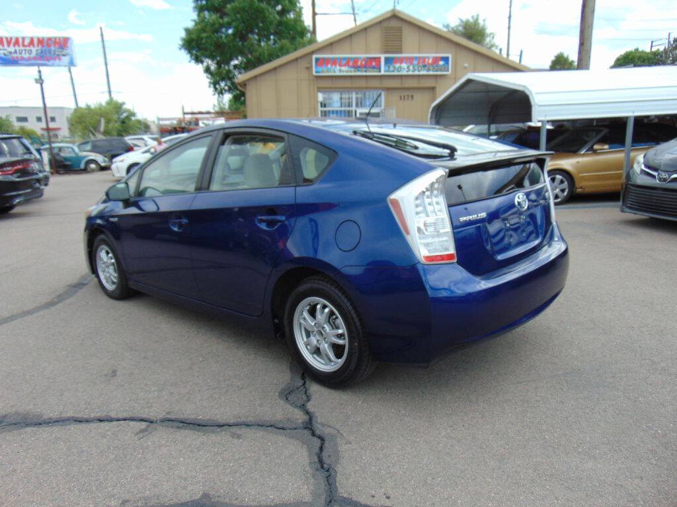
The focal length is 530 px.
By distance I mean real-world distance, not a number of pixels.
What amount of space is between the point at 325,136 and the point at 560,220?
652 centimetres

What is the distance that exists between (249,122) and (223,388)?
1.83 metres

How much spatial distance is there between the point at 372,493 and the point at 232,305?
1.74 meters

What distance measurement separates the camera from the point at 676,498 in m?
2.24

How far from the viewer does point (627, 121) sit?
9.16 metres

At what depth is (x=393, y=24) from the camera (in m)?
17.4

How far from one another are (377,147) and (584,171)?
8.10 m

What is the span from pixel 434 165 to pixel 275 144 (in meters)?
1.18

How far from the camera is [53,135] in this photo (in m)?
72.6

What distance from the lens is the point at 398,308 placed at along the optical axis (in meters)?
2.75

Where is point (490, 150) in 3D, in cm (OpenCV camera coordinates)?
(97, -66, 338)

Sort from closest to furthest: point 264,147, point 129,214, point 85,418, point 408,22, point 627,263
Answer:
point 85,418 < point 264,147 < point 129,214 < point 627,263 < point 408,22

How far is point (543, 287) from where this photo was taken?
321 centimetres

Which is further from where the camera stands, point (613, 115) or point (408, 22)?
point (408, 22)

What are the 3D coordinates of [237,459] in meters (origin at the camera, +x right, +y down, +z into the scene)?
(-0.50, 1.01, 2.60)

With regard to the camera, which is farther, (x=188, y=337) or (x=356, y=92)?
(x=356, y=92)

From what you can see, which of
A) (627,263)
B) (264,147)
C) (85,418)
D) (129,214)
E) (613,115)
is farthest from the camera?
(613,115)

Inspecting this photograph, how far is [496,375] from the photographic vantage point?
336 cm

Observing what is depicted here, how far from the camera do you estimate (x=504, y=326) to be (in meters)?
2.97

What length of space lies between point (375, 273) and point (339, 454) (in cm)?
92

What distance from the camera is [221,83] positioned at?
27719 millimetres

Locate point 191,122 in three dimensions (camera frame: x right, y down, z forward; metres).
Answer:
(-9.70, -8.65, 34.97)

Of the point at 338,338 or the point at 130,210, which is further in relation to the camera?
the point at 130,210
